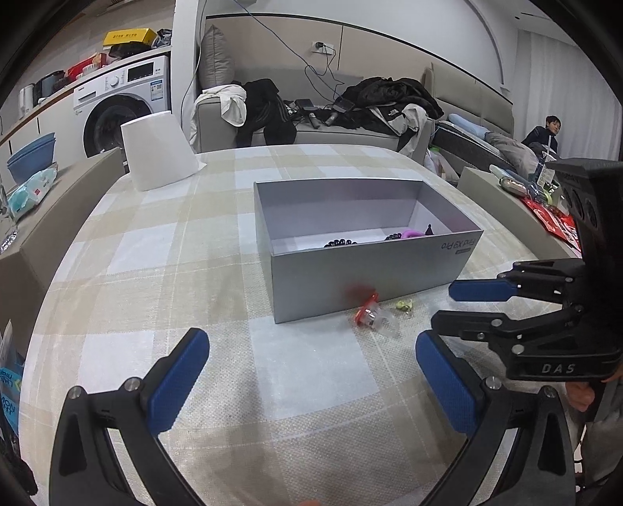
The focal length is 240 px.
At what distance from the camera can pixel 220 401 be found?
11.6 cm

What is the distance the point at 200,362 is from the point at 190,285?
10.4 centimetres

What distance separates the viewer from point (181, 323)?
0.506 ft

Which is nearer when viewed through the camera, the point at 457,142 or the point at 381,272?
the point at 381,272

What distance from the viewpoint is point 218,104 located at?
0.860 metres

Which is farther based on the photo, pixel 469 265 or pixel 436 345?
pixel 469 265

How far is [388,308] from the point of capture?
18.4 cm

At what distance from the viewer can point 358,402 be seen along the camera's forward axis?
0.407 ft

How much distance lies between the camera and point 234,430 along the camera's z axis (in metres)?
0.103

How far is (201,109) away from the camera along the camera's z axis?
0.851m

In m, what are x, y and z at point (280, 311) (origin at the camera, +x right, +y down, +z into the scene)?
(-0.021, 0.039, 0.156)

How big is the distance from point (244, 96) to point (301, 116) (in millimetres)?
334

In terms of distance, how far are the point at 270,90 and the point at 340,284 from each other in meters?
1.366

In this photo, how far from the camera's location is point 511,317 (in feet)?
0.588

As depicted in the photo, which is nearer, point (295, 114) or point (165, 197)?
point (165, 197)

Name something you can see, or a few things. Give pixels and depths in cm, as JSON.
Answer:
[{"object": "beige-and-white checked tablecloth", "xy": [161, 248], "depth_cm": 21.5}]

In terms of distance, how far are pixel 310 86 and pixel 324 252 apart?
1.736 m

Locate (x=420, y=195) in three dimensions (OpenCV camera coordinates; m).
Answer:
(0.123, -0.066, 0.249)
